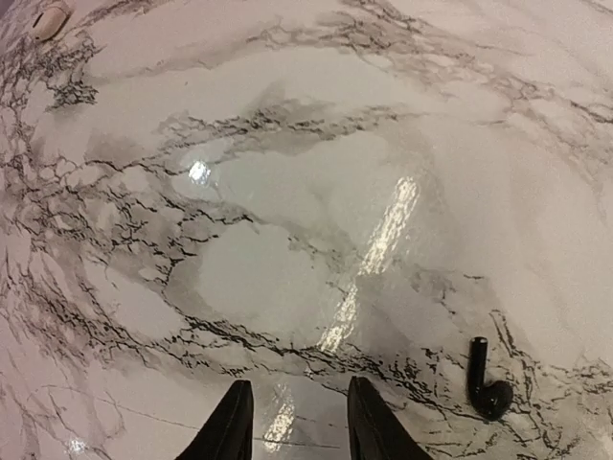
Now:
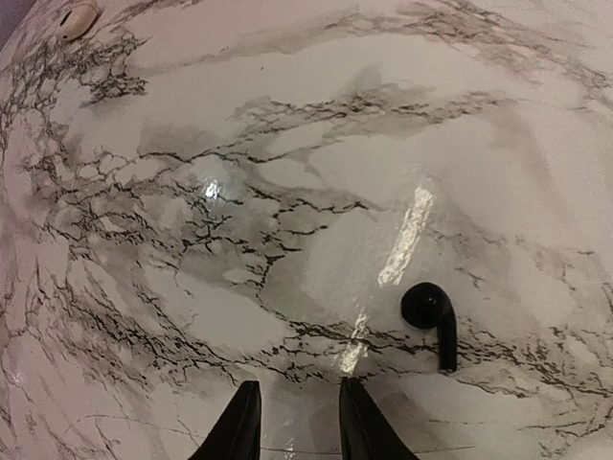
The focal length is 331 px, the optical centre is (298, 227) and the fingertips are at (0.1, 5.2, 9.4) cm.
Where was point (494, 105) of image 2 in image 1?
[393, 121]
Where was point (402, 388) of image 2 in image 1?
[272, 384]
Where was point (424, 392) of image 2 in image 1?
[292, 391]
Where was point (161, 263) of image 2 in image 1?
[96, 258]
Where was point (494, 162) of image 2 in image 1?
[381, 180]
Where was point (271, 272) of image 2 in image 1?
[173, 273]
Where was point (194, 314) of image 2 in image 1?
[118, 304]
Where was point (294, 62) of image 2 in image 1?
[213, 78]
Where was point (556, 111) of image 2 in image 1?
[464, 126]
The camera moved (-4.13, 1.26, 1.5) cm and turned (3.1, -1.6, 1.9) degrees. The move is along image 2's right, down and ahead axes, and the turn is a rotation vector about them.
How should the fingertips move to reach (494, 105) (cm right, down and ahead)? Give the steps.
Same point in image 1: (393, 121)
Lens distortion: too large to triangulate
Depth ≈ 11.8 cm
Right of the camera ≈ 8.5 cm
Down from the camera ≈ -5.2 cm
Offset = (right, down, depth) - fingertips = (8.5, -5.2, 11.8) - (0.1, 5.2, 9.4) = (8.4, -10.4, 2.4) cm
Between the fingers? no
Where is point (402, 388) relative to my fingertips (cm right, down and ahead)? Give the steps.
Same point in image 1: (272, 384)
Lens distortion: too large to triangulate
Depth ≈ 10.3 cm
Right of the camera ≈ 3.7 cm
Down from the camera ≈ 5.7 cm
Offset = (right, down, depth) - fingertips = (3.7, 5.7, 10.3) - (0.1, 5.2, 9.4) = (3.6, 0.5, 0.9) cm
Between the fingers? maybe
